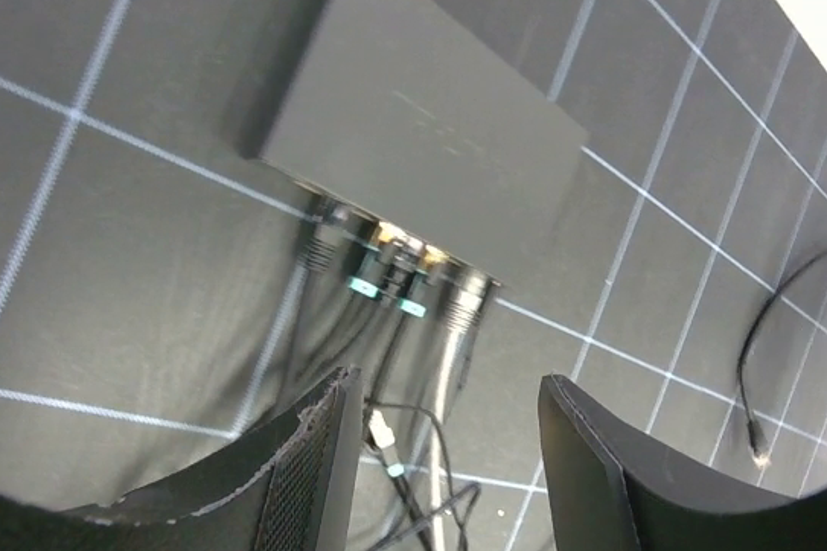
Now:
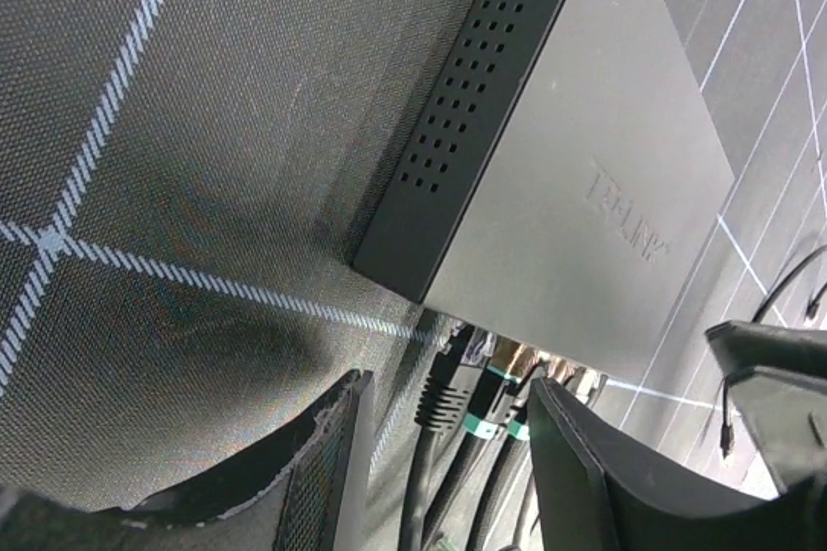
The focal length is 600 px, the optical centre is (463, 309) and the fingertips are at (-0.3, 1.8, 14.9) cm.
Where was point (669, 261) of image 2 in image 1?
[524, 186]
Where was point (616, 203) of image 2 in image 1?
[433, 125]
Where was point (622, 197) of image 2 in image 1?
[439, 122]
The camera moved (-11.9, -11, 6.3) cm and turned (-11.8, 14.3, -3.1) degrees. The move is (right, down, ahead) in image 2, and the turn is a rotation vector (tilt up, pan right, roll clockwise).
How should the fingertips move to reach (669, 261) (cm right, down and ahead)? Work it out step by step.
Same point in image 1: (524, 186)
Lens distortion: small
Without the rotation = (524, 186) rotated by (11.8, -14.3, 3.1) degrees = (383, 48)
Parallax in x = 383 − 669 = -286 px
Pixels from centre = 383 − 463 = -80 px
Depth = (focal length × move right − pixels from centre × move ahead) / parallax = (600 × (-11.9) − (-80) × 6.3) / (-286) = (-7140 − (-504)) / (-286) = -6636 / (-286) = 23.2 cm
Right of the camera = (x − centre x) × depth / focal length = (669 − 463) × 23.2 / 600 = 8.0 cm
Down from the camera = (y − centre y) × depth / focal length = (261 − 309) × 23.2 / 600 = -1.9 cm
From the fingertips = (right, down, depth) − fingertips = (8.0, -1.9, 23.2) − (-0.3, 1.8, 14.9) = (8.3, -3.7, 8.3) cm
Would the fingertips close on that exact spot? no
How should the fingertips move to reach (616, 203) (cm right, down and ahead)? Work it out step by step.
Same point in image 1: (433, 125)
Lens distortion: small
Without the rotation = (433, 125) rotated by (11.8, -14.3, 3.1) degrees = (282, -41)
Parallax in x = 282 − 616 = -334 px
Pixels from centre = 282 − 463 = -181 px
Depth = (focal length × move right − pixels from centre × move ahead) / parallax = (600 × (-11.9) − (-181) × 6.3) / (-334) = (-7140 − (-1140.3)) / (-334) = -5999.7 / (-334) = 18.0 cm
Right of the camera = (x − centre x) × depth / focal length = (616 − 463) × 18.0 / 600 = 4.6 cm
Down from the camera = (y − centre y) × depth / focal length = (203 − 309) × 18.0 / 600 = -3.2 cm
From the fingertips = (right, down, depth) − fingertips = (4.6, -3.2, 18.0) − (-0.3, 1.8, 14.9) = (4.9, -5.0, 3.1) cm
Would the fingertips close on that exact spot? no
